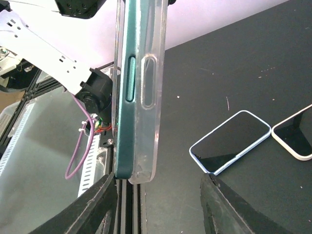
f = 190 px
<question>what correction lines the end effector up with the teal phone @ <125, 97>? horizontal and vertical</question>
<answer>0.5 inches left and 1.8 inches up</answer>
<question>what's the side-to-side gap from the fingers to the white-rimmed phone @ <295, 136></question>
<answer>9.6 inches right</answer>
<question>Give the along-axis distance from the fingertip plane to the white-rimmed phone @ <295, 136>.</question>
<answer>8.7 inches</answer>
